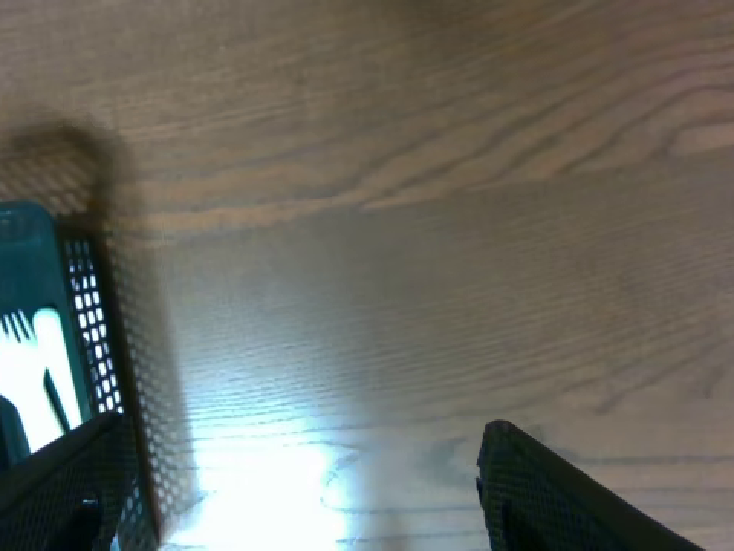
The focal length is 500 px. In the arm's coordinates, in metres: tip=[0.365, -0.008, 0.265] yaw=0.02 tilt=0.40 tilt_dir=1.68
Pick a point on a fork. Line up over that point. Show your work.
Fork: at (12, 361)
Where the gripper would land: (318, 308)
Offset right in the image ≈ -0.229 m
Offset up in the image ≈ -0.042 m
Image right, in the arm's axes = (cos(yaw), sin(yaw)) = (cos(0.02), sin(0.02)) = (1.000, 0.020)
Image up, in the arm's axes = (-sin(yaw), cos(yaw)) = (-0.020, 1.000)
Move = offset right × image right + offset up × image up = -0.229 × (1.000, 0.020) + (-0.042) × (-0.020, 1.000) = (-0.228, -0.047) m
Target = tip + move = (0.365, -0.008) + (-0.228, -0.047) = (0.137, -0.055) m
Length of the move = √((-0.228)² + (-0.047)²) = 0.233 m
Lined up to begin with (within 0.02 m)? 0.233 ≥ 0.02, so no
